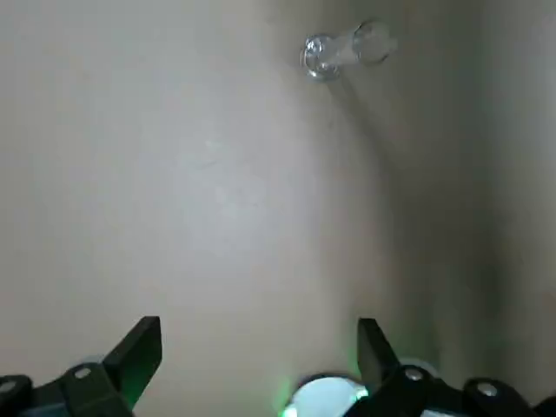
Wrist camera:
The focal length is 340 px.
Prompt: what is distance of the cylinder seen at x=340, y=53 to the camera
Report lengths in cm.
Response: ~46.3 cm.

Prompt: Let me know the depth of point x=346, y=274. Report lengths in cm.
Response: ~59.7 cm.

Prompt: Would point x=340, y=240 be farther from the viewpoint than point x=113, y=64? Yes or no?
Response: Yes.

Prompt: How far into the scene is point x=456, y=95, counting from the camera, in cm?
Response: ~49.0 cm.

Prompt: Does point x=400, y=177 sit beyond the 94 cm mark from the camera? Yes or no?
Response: No.

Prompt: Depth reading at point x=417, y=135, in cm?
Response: ~50.9 cm.

